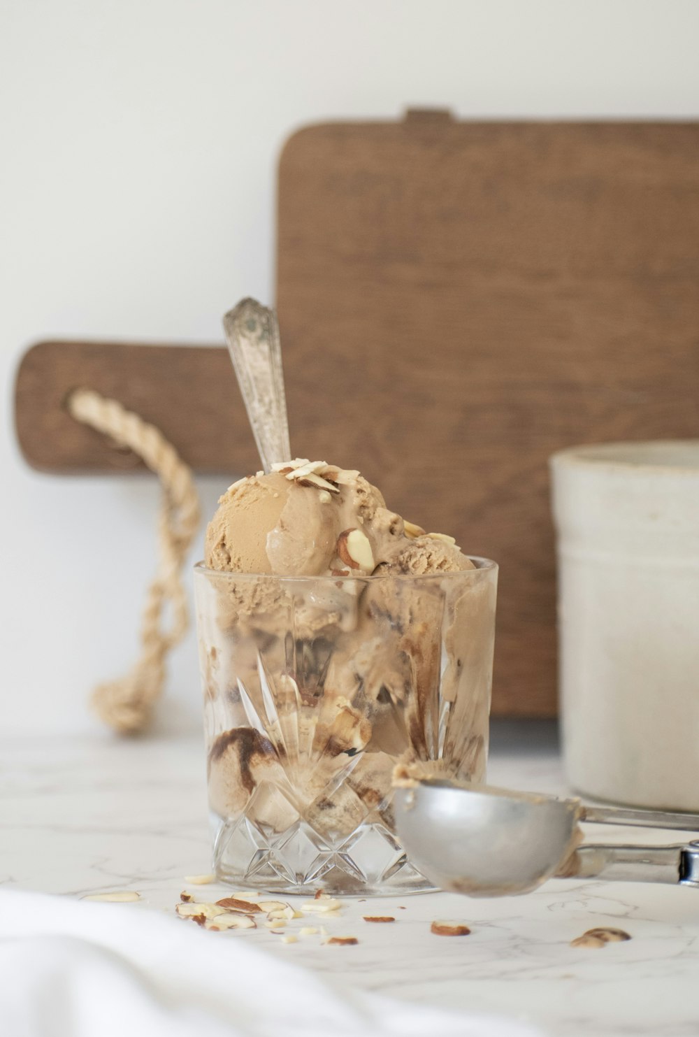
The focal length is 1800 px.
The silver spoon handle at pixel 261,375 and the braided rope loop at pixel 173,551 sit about 13.2 cm from each other.
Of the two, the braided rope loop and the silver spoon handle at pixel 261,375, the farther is the braided rope loop.
